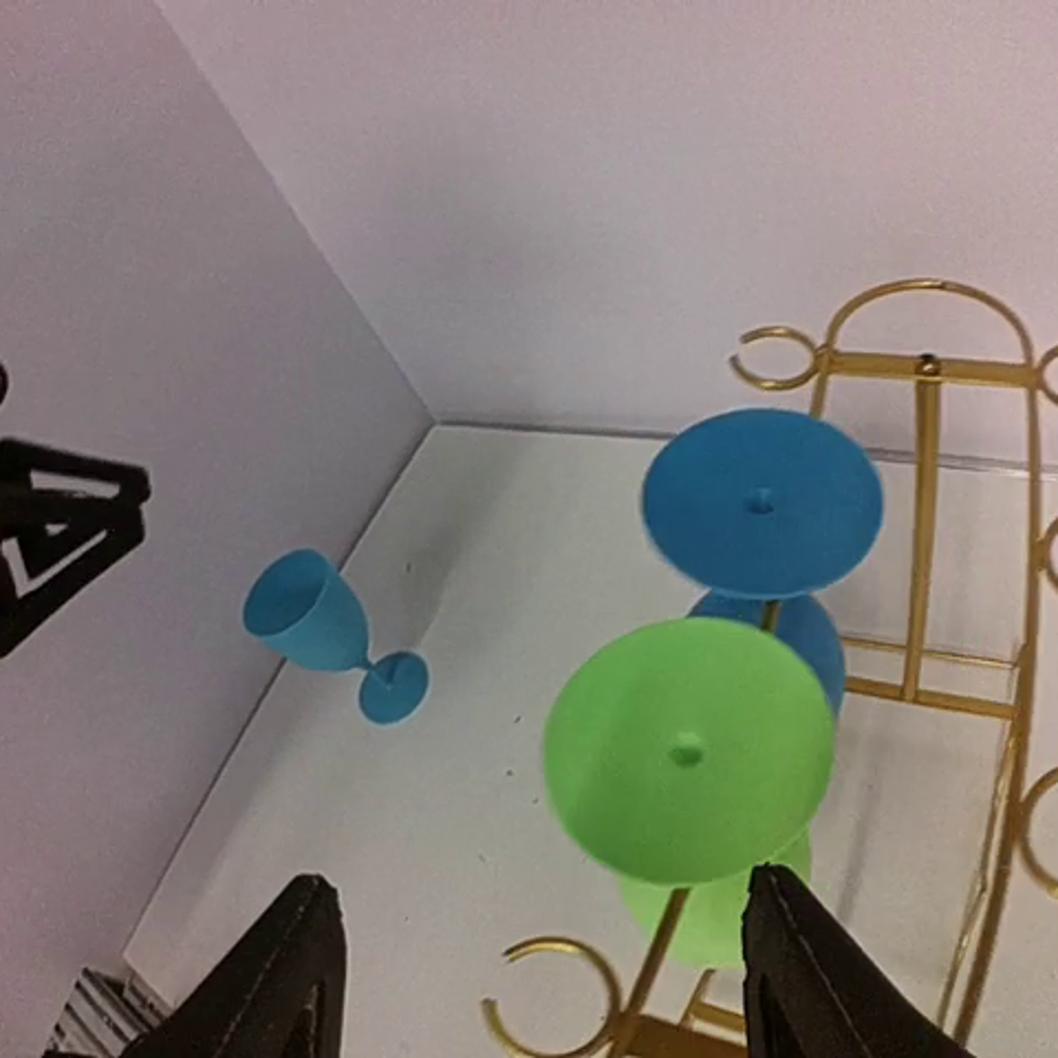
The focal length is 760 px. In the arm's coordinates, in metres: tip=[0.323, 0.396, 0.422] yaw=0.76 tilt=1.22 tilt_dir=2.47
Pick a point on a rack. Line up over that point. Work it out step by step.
Rack: pixel (629, 1023)
Going straight down, the gripper lands at: (803, 1029)
Offset right in the picture ≈ -0.015 m
Offset up in the picture ≈ -0.008 m
Picture right, in the arm's axes = (cos(yaw), sin(yaw)) = (cos(0.76), sin(0.76)) = (0.725, 0.689)
Picture up, in the arm's axes = (-sin(yaw), cos(yaw)) = (-0.689, 0.725)
Move = offset right · picture right + offset up · picture up = -0.015 · (0.725, 0.689) + (-0.008) · (-0.689, 0.725) = (-0.005, -0.016) m
New position = tip + move = (0.323, 0.396) + (-0.005, -0.016) = (0.318, 0.380) m
Length of the move = √((-0.005)² + (-0.016)²) = 0.017 m
Lined up to begin with (within 0.02 m)? 0.017 < 0.02, so yes
